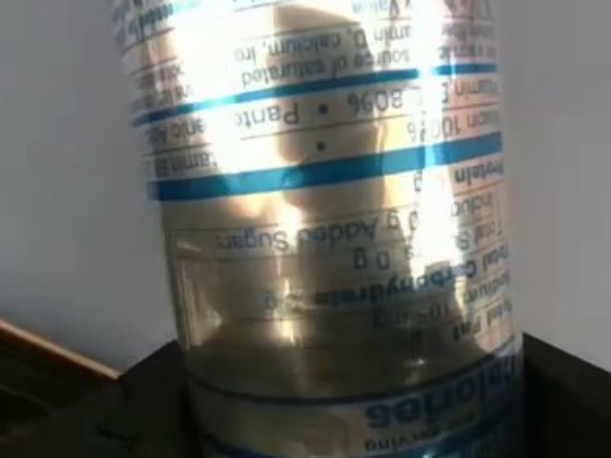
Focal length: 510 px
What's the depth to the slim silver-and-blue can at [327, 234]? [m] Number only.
0.062
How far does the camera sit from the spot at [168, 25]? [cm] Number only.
6.6
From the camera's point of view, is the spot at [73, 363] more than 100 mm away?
yes
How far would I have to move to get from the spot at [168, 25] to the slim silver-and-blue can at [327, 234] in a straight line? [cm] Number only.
3.4
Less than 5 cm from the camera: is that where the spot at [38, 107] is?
no
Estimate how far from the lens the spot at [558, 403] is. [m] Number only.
0.076
